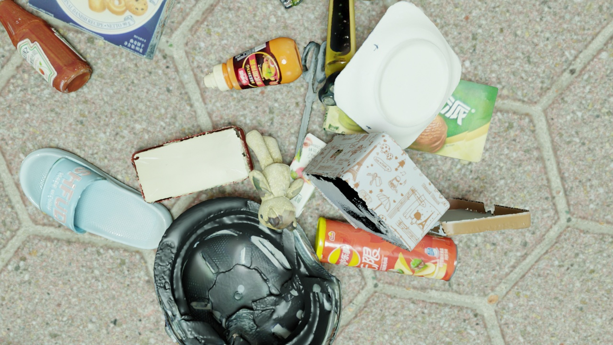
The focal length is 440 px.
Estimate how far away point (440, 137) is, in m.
0.63
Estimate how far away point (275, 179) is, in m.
0.59
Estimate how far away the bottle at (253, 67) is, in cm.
65.6
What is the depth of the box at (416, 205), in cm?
59.6
